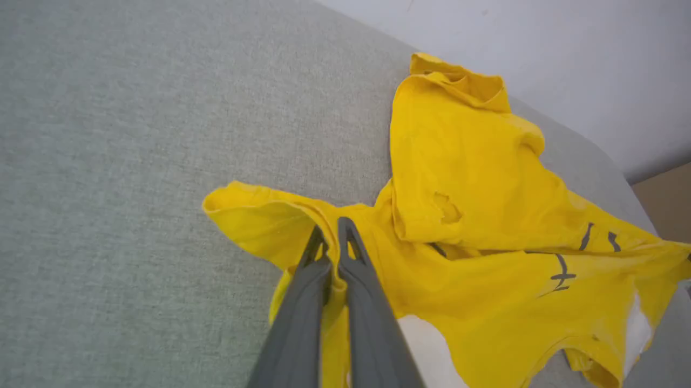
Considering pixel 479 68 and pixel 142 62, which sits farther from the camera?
pixel 479 68

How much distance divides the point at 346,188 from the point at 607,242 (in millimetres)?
243

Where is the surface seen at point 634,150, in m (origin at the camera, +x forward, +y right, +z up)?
(0.741, 0.854, 0.106)

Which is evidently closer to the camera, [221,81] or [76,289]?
[76,289]

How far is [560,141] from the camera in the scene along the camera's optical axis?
14.38 inches

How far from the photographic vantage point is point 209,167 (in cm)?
14.8

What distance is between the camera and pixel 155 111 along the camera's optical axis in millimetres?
152

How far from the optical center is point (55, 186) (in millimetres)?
118

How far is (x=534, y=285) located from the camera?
0.172 meters

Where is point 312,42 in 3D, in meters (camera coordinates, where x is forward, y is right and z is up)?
(0.244, -0.028, 0.133)

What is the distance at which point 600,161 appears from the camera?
404 millimetres

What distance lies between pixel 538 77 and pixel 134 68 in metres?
0.681

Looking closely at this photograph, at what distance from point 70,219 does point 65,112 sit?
0.061 metres

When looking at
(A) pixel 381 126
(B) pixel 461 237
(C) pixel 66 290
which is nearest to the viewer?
(C) pixel 66 290

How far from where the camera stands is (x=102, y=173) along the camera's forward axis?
0.127 m

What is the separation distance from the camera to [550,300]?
0.185 m

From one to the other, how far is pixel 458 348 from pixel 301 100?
185 millimetres

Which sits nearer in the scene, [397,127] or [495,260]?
[495,260]

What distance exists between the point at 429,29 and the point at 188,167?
1.589ft

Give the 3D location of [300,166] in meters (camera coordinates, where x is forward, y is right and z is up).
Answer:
(0.170, -0.027, 0.013)

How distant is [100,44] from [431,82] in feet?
0.752

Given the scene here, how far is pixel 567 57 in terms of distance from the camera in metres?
0.506

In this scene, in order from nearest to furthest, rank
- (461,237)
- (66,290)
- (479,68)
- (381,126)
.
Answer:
1. (66,290)
2. (461,237)
3. (381,126)
4. (479,68)
